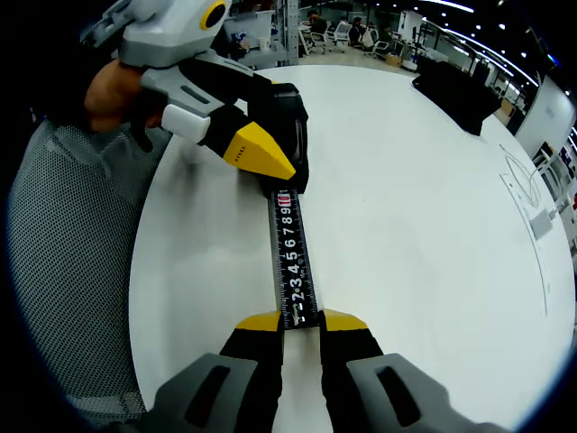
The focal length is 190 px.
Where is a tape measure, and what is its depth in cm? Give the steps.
Pixel: (295, 289)
Edges: (273, 262), (307, 256)
Span in the image = sqrt((307 - 273)^2 + (262 - 256)^2) = 35 px
Actual span ≈ 2.4 cm
Depth = focal length * actual span / span in the image = 190 * 2.4 / 35 = 13.0 cm
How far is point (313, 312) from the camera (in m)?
0.114
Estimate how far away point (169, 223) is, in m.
0.165
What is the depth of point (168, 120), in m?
0.090
